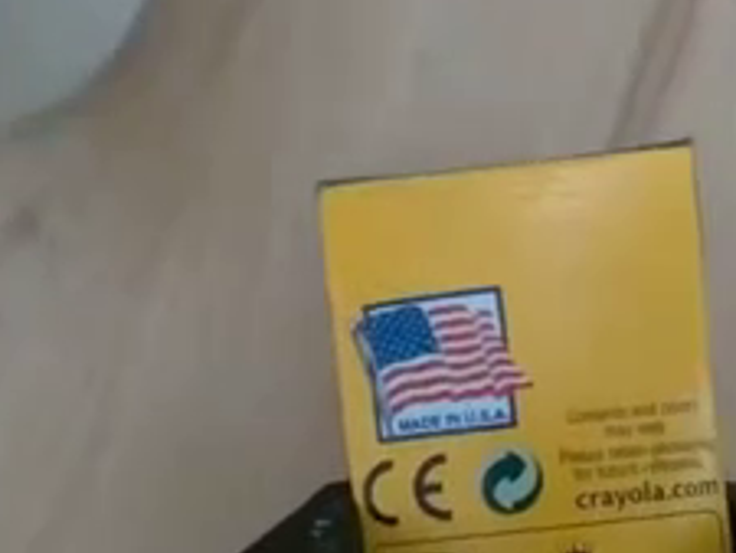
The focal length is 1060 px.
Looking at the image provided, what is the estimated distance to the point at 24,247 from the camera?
124mm

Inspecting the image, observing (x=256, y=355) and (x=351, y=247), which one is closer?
(x=351, y=247)

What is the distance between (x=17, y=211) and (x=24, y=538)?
0.037 meters

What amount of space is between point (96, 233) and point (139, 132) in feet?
0.041

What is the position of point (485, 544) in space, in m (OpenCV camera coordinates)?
(0.010, 0.023, 0.091)

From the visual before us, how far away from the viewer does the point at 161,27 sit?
0.409 ft

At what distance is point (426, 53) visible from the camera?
0.404 ft

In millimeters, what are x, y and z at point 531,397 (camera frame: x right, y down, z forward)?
(15, 11, 92)

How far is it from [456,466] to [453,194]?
0.025 metres

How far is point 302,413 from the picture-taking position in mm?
120

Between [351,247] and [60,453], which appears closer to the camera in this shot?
[351,247]

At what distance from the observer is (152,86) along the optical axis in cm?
12.4

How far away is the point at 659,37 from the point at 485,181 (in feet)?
0.130

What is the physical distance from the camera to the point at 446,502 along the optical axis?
9.2cm

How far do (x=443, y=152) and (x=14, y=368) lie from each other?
5.5 centimetres

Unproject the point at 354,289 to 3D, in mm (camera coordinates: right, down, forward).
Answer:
(-1, 1, 97)

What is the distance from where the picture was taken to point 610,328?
0.093 metres

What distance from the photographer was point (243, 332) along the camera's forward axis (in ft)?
0.399

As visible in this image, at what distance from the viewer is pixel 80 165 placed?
124mm
